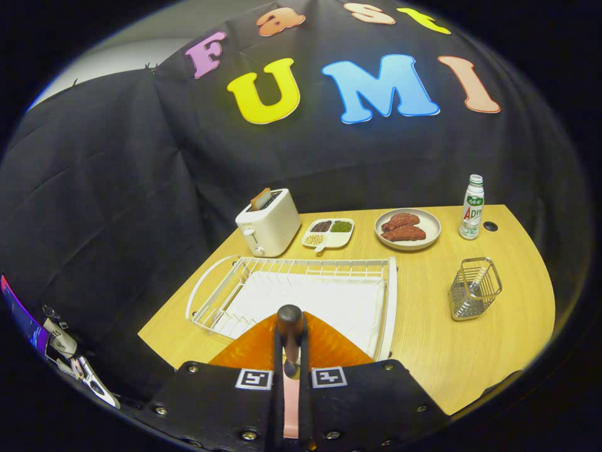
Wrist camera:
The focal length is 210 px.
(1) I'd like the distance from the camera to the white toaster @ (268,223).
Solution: It's roughly 57.9 centimeters from the lens.
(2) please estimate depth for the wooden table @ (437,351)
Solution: That's 22.4 centimeters.
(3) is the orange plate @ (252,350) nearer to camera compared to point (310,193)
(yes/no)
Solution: Yes
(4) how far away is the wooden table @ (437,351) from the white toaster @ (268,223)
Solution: Straight line: 54.6 centimeters.
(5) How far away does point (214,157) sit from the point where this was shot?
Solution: Around 86.6 centimeters.
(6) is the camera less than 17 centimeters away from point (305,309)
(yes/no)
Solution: No
